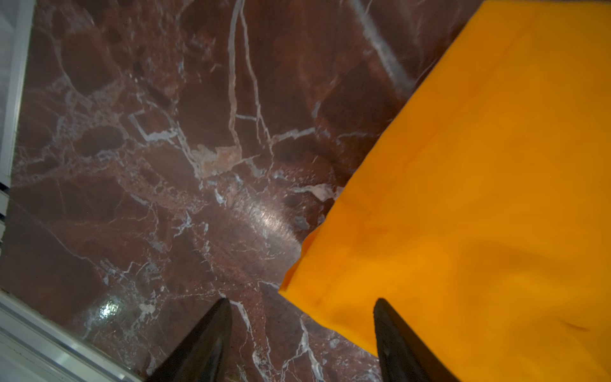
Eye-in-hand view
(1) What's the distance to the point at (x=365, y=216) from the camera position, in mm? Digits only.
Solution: 121
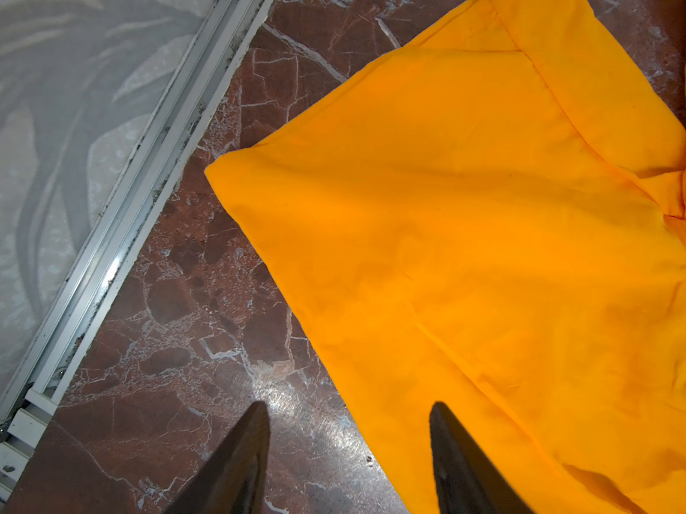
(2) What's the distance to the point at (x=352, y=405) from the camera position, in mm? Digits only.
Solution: 212
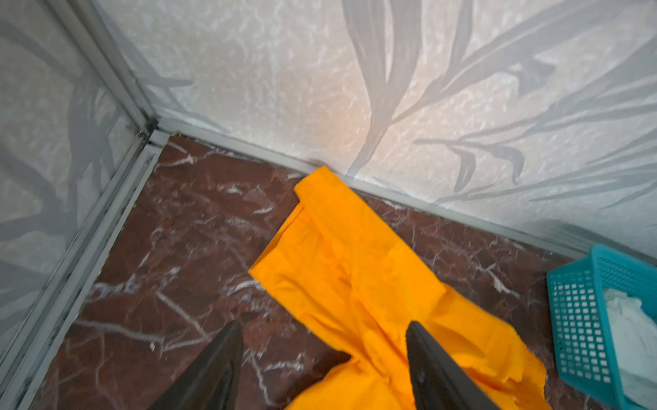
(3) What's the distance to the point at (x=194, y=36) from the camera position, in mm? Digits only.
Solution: 275
